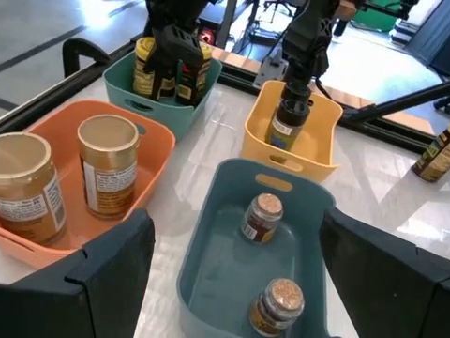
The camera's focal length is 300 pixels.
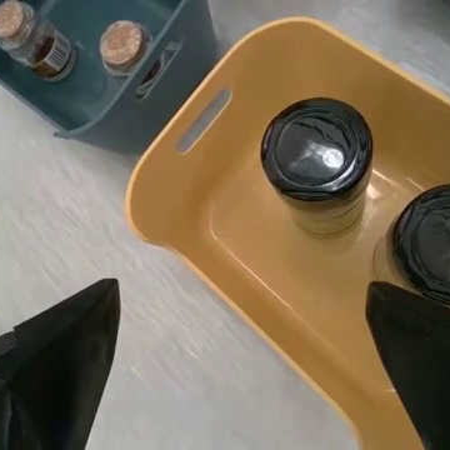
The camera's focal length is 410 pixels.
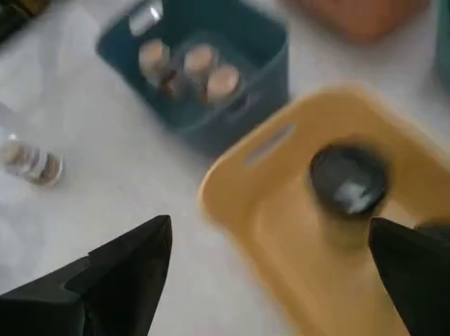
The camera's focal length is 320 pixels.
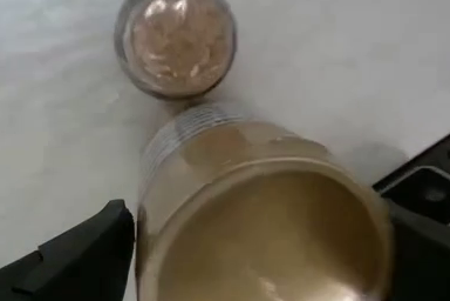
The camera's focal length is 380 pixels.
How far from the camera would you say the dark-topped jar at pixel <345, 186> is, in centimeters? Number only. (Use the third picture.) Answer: 16.5
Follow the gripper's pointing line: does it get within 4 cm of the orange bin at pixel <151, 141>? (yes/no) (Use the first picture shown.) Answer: no
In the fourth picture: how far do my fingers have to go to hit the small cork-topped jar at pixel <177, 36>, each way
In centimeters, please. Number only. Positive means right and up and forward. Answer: (-2.1, 5.0, 1.7)
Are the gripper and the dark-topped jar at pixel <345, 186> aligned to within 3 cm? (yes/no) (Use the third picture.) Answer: no
